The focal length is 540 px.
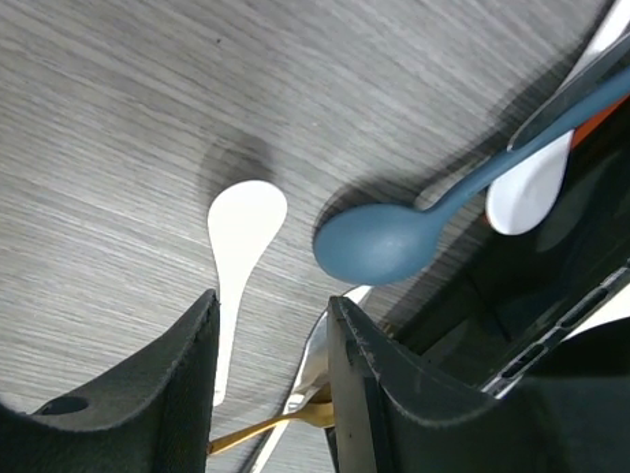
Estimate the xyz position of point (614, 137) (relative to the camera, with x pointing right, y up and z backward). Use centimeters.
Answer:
(10.2, 3.4, -18.7)

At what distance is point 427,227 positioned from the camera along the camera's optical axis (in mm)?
187

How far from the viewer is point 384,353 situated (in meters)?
0.10

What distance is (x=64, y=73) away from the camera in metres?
0.14

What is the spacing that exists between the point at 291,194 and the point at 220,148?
3.0cm

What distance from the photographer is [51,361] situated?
20.7cm

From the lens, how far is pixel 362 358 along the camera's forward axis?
9.6 cm

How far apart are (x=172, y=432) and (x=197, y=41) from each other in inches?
4.25

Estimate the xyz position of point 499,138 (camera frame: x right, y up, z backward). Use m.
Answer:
(0.064, 0.034, -0.189)

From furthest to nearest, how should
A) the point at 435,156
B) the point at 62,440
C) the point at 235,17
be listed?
1. the point at 435,156
2. the point at 235,17
3. the point at 62,440

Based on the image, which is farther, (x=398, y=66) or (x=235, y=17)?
(x=398, y=66)

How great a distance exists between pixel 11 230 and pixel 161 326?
0.07 m

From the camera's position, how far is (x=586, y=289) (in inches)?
6.65

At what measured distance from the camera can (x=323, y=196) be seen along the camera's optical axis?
0.615ft

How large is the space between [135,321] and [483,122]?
0.478 feet

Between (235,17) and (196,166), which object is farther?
(196,166)

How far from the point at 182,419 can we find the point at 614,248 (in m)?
0.14

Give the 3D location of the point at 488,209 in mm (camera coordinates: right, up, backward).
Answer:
(61, 9, -193)

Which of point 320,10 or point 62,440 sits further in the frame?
point 320,10

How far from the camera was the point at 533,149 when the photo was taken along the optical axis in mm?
181

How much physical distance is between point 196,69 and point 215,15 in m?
0.02

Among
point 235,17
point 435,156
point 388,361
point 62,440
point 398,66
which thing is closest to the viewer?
point 62,440

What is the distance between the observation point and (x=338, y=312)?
0.13 metres
